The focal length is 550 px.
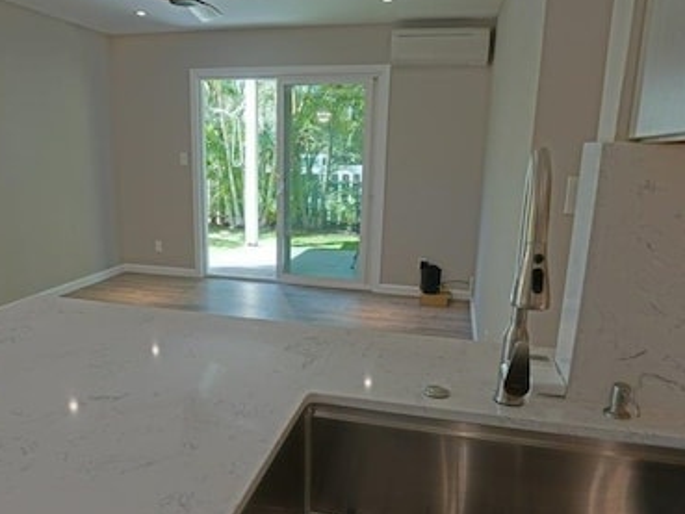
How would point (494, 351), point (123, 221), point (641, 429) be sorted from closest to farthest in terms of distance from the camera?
point (641, 429), point (494, 351), point (123, 221)

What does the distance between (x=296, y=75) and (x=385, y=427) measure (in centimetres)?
469

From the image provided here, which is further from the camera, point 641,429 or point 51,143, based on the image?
point 51,143

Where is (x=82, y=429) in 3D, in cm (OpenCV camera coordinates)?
(-44, 29, 88)

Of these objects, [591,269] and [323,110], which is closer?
[591,269]

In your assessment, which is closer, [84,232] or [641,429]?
[641,429]

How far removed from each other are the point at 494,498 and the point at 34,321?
1214 millimetres

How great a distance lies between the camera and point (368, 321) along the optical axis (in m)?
4.49

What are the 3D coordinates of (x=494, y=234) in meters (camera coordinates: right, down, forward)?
(0.92, -0.13, 3.44)

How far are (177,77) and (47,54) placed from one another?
1190 millimetres

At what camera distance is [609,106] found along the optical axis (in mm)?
1180

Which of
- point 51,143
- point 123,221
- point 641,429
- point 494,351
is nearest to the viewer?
point 641,429

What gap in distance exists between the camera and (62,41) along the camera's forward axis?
4844 mm

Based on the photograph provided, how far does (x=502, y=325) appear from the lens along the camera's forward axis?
2.67m

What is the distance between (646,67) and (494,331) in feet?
6.78

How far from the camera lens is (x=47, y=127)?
185 inches

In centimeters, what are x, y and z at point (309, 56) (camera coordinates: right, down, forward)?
(-33, -184, 517)

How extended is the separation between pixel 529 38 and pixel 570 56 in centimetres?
47

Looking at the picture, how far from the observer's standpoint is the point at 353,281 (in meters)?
5.49

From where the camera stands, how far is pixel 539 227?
0.96m

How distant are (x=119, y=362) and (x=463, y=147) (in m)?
4.32

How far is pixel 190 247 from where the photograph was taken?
223 inches

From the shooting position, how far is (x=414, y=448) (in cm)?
101
